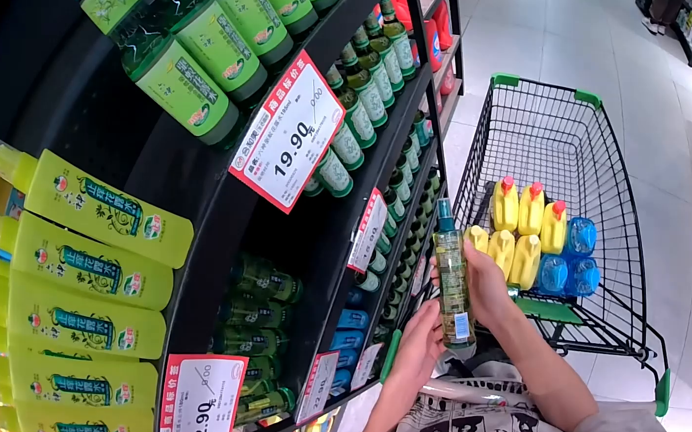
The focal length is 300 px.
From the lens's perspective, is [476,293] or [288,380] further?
[288,380]

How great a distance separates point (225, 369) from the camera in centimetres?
26.0

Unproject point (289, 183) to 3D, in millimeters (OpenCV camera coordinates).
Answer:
(-59, -34, 310)

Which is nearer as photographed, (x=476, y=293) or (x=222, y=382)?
(x=222, y=382)

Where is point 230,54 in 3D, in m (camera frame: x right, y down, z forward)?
(-0.113, -0.149, 0.236)

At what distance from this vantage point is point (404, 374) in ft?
1.16

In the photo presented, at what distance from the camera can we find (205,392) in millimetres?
239

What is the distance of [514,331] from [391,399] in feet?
0.62

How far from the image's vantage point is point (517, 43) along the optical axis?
179.2 centimetres

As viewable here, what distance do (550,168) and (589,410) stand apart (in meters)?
0.88

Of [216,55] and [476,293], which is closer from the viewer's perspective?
[216,55]

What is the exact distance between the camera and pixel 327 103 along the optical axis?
322mm

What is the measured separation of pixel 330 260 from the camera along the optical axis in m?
0.52

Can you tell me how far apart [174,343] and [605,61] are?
2.83 metres

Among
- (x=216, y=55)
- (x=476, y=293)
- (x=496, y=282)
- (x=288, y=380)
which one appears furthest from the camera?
(x=288, y=380)

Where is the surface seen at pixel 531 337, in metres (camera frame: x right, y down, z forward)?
(0.239, 0.158, 0.316)

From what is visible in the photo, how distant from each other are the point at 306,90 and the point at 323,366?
0.43 metres

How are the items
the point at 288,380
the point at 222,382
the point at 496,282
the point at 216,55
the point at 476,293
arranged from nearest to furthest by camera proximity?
the point at 216,55
the point at 222,382
the point at 496,282
the point at 476,293
the point at 288,380

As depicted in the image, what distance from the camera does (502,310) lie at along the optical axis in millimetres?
341

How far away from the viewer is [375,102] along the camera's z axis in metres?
0.52

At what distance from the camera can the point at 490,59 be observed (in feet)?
6.00

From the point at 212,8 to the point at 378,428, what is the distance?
508 millimetres

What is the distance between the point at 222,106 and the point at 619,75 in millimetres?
2627
